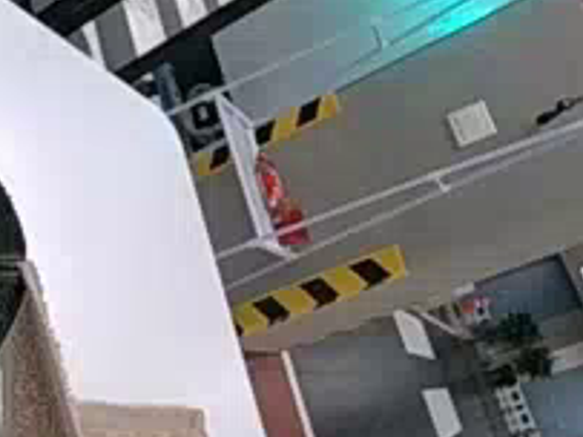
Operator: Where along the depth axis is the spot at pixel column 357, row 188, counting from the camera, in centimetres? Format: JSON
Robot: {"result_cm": 219}
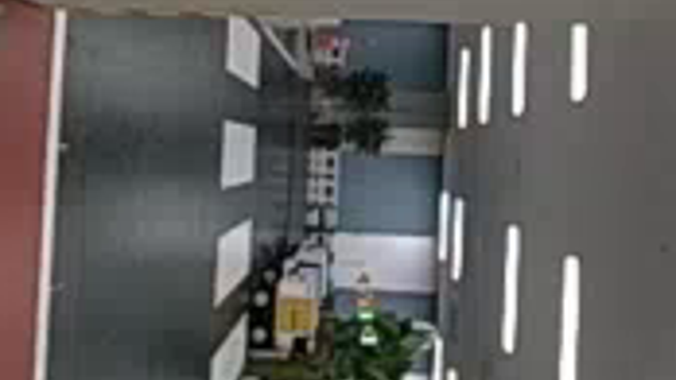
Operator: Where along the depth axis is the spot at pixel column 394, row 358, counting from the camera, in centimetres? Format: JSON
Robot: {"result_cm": 939}
